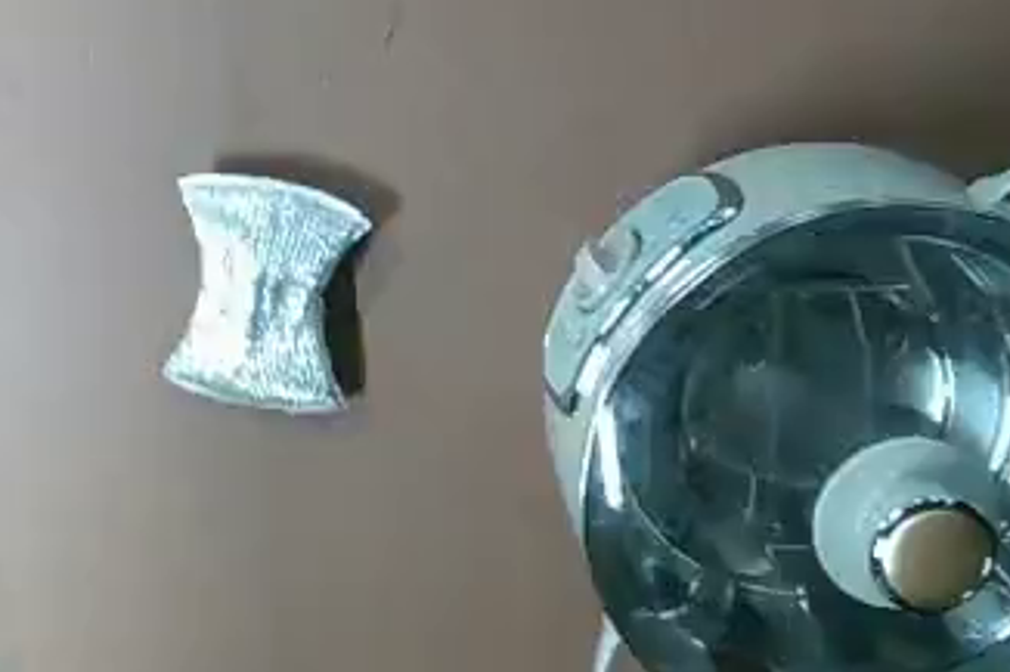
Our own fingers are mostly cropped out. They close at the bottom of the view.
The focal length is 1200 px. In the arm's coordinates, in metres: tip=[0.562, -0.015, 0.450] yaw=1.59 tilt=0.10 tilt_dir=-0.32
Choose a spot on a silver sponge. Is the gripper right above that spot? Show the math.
Silver sponge: pixel (261, 292)
Where the gripper would land: (437, 165)
Gap right in the image: about -0.085 m
Gap up in the image: about -0.058 m
Image right, in the arm's axes = (cos(yaw), sin(yaw)) = (cos(1.59), sin(1.59)) = (-0.019, 1.000)
Image up, in the arm's axes = (-sin(yaw), cos(yaw)) = (-1.000, -0.019)
Move = gap right * image right + gap up * image up = -0.085 * (-0.019, 1.000) + (-0.058) * (-1.000, -0.019) = (0.060, -0.084) m
Target = tip + move = (0.562, -0.015) + (0.060, -0.084) = (0.622, -0.099) m
Length of the move = sqrt(0.060^2 + (-0.084)^2) = 0.103 m
Lined up (within 0.02 m)? 0.103 >= 0.02, so no
